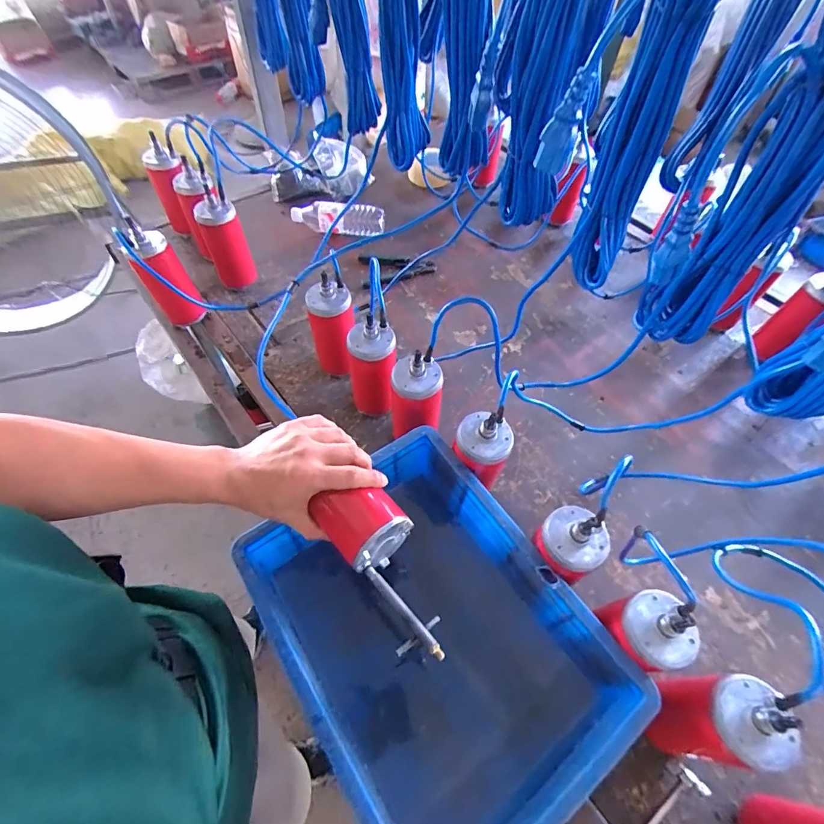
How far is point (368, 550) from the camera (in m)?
0.413
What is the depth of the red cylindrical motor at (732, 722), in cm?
44.5
